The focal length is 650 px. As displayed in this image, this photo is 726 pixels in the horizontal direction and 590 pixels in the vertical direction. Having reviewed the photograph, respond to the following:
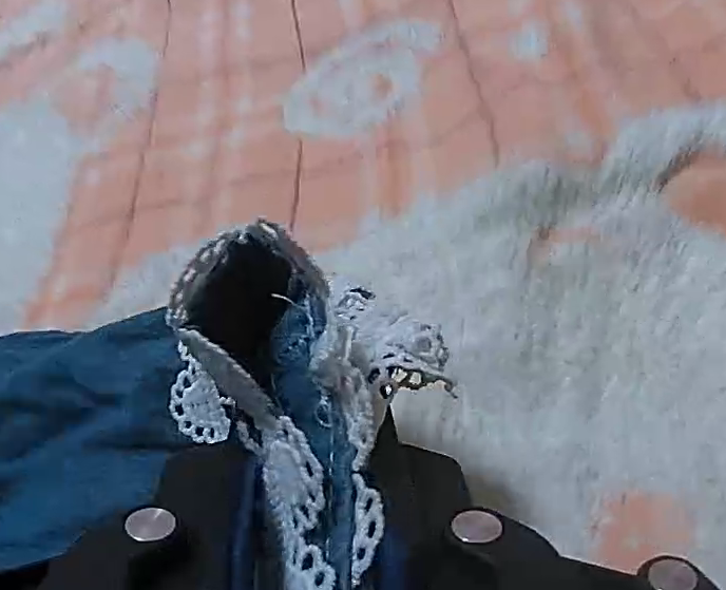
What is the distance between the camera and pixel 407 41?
25.6cm

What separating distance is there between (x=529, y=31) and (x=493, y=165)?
0.228ft

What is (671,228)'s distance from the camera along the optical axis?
16.9 cm

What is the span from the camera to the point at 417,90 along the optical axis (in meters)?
0.24

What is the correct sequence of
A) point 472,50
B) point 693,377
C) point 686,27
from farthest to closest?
1. point 472,50
2. point 686,27
3. point 693,377

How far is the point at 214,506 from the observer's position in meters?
0.08

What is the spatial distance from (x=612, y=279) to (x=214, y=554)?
0.13 m

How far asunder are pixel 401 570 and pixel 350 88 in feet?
0.70

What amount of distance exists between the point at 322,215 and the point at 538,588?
0.17 meters

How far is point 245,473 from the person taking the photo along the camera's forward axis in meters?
0.09

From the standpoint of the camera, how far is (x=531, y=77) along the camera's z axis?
0.22 m

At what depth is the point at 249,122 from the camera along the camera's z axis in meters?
0.27

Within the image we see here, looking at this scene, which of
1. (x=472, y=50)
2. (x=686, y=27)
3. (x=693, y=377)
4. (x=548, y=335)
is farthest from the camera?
(x=472, y=50)

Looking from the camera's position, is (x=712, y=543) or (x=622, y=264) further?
(x=622, y=264)

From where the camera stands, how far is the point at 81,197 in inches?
11.06

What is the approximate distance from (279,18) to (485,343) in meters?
0.21

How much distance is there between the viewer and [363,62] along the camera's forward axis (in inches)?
10.21

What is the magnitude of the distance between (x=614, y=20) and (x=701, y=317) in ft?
0.42

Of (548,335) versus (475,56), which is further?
(475,56)

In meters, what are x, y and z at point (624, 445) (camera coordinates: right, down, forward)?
(0.063, 0.037, 0.143)

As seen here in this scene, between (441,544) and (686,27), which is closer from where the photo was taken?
(441,544)

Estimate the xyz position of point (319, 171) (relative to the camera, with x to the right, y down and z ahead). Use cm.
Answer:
(-1.6, -4.5, 23.4)

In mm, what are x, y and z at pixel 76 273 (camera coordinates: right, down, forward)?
(-119, -7, 252)
